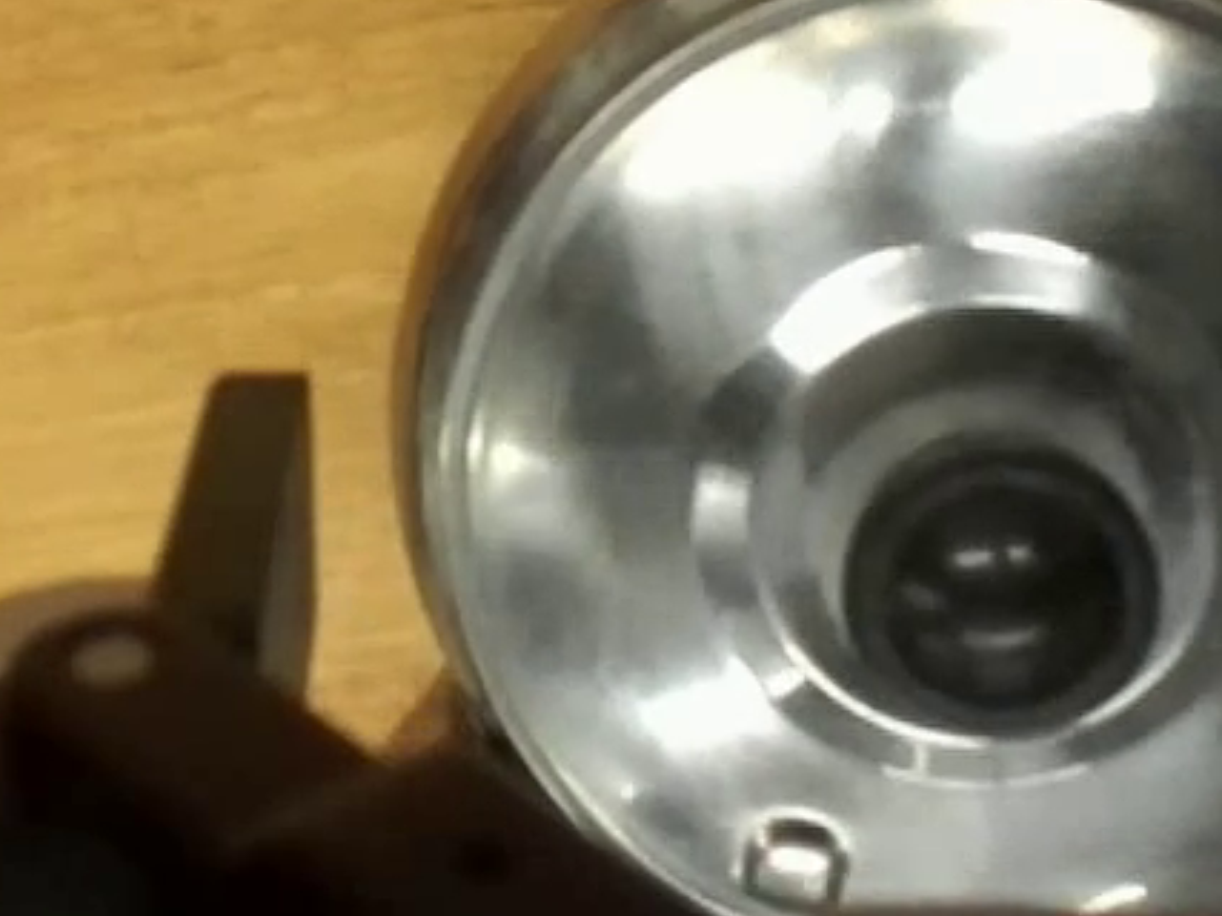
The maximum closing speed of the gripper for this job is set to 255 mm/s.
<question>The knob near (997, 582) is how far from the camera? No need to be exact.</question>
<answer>168 millimetres</answer>
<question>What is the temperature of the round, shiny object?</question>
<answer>Cannot be determined from the photo.</answer>
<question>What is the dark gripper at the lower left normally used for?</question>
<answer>Grasping and holding objects.</answer>
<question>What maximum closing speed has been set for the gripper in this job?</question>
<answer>The maximum closing speed is set to 255 mm/s.</answer>
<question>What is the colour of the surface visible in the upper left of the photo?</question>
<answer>The surface is a light yellowish brown.</answer>
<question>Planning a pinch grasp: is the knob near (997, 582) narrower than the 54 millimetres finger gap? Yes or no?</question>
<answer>Yes</answer>
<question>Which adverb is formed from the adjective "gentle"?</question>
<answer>The adverb formed from "gentle" is "gently".</answer>
